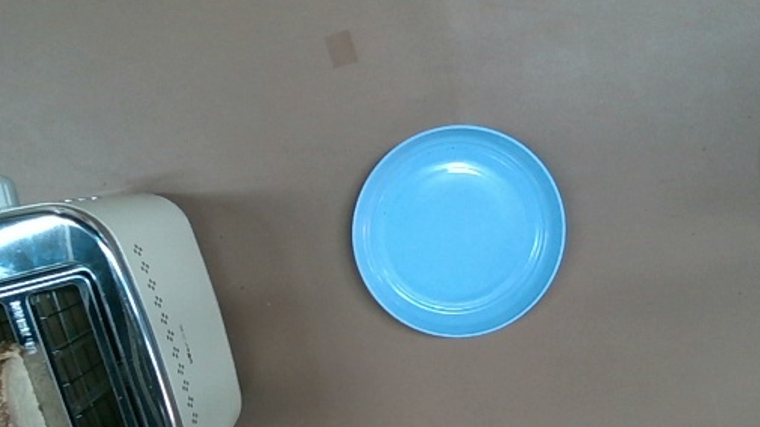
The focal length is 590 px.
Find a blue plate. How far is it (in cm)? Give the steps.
Position in the image: (459, 215)
Endpoints: (352, 230), (565, 230)
Size in pixels = 565 - 352 = 213 px
True size: about 20.0 cm
Depth = focal length * true size / size in pixels = 590 * 20.0 / 213 = 55.4 cm
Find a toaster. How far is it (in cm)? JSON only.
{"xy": [92, 280], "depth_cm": 38.4}
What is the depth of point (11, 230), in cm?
37.6
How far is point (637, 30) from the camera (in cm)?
54.0
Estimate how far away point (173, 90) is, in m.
0.54
